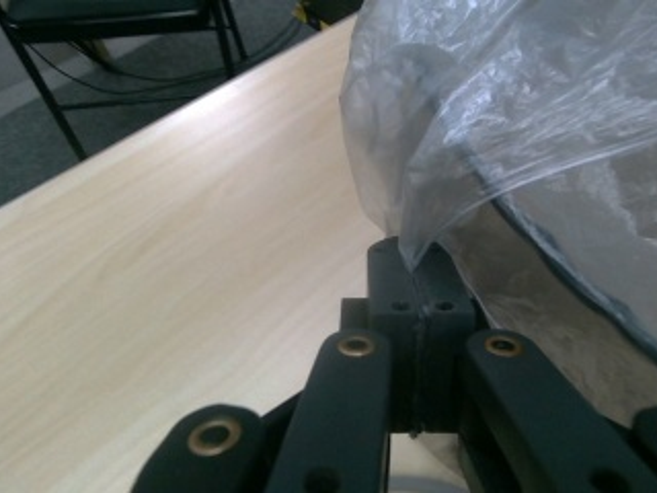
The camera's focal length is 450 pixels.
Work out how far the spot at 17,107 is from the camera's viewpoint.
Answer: 1.395 metres
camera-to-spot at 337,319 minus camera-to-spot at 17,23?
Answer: -0.619 metres
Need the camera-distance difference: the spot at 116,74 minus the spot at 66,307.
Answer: 1.081 metres
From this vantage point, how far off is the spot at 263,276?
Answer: 0.343 metres
